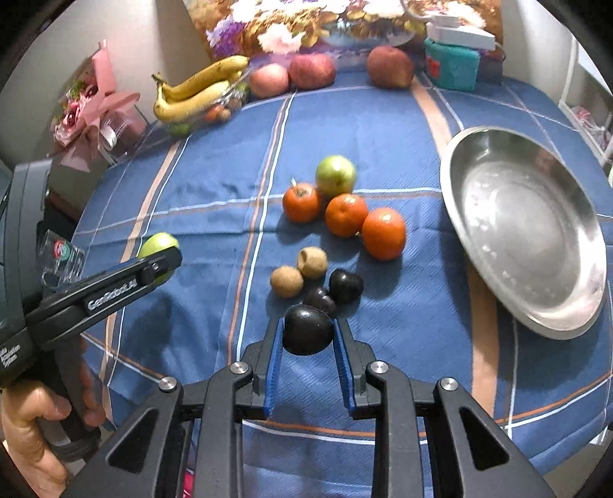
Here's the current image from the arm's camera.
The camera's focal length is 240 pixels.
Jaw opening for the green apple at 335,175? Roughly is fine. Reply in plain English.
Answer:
The green apple at 335,175 has a width of 4 cm.
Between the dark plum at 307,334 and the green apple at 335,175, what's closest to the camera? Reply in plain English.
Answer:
Comparing how far the dark plum at 307,334 and the green apple at 335,175 are from the camera, the nearer is the dark plum.
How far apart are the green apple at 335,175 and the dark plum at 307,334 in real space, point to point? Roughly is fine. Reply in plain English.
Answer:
The Euclidean distance from the green apple at 335,175 to the dark plum at 307,334 measures 13 cm.
